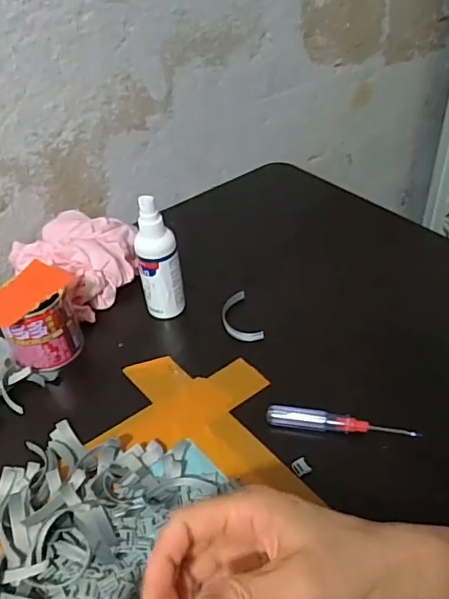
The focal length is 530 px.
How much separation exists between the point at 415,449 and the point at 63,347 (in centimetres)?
32.0

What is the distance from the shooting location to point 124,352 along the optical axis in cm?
55.5

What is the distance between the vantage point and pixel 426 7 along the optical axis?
864 millimetres

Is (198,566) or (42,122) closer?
(198,566)

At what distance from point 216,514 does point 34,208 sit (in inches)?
17.25

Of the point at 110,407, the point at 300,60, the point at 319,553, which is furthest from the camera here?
the point at 300,60

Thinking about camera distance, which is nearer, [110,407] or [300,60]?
[110,407]

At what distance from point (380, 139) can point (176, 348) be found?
617 mm

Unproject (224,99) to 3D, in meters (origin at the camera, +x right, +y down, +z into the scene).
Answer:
(0.000, -0.256, 0.693)

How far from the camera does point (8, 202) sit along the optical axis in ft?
1.90

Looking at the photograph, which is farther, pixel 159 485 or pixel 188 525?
pixel 159 485

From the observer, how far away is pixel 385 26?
2.680 feet

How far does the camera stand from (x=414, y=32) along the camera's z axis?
2.882ft

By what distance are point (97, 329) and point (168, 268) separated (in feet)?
0.36

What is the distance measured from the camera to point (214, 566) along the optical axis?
30.2 cm

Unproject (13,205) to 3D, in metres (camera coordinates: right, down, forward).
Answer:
(-0.227, -0.101, 0.582)

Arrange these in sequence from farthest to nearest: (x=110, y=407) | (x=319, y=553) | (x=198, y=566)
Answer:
(x=110, y=407), (x=198, y=566), (x=319, y=553)

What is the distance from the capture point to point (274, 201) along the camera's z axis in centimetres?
69.8

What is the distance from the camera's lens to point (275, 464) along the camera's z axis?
0.41 m

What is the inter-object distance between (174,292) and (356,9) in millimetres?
522

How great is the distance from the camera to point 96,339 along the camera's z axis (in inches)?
21.76

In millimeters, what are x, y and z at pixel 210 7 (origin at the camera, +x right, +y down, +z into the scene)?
(-16, -333, 620)

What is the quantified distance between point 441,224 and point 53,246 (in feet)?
2.35
